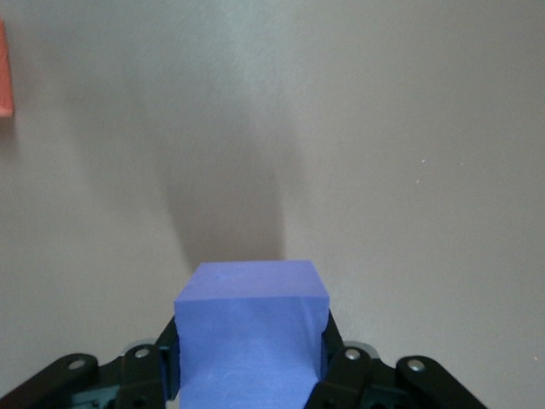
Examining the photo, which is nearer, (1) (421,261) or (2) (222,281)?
(2) (222,281)

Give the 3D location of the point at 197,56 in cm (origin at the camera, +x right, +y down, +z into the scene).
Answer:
(-5.0, -9.9, 22.6)

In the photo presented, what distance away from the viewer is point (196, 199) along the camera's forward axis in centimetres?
23.3

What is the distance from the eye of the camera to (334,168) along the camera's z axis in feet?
0.770

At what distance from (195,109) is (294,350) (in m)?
0.166

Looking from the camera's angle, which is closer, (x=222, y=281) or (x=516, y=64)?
(x=222, y=281)

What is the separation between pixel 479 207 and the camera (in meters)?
0.240

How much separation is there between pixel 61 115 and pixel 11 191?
6.2 centimetres

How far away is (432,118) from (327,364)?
0.187 meters

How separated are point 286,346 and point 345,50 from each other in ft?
0.631

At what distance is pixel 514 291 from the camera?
246 millimetres

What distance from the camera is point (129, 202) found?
232 mm

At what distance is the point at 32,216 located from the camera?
231 millimetres

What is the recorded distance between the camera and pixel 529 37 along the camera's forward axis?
0.231 metres

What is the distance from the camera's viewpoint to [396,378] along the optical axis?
0.348 feet

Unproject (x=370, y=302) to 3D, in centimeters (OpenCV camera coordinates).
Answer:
(7.1, 7.1, 24.3)

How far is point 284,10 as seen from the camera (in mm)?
225

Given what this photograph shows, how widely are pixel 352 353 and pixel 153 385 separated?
2.50 inches

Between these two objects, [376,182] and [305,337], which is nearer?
[305,337]

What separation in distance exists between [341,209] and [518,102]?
0.479 ft

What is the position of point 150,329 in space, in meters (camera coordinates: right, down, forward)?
(-0.087, 0.089, 0.240)
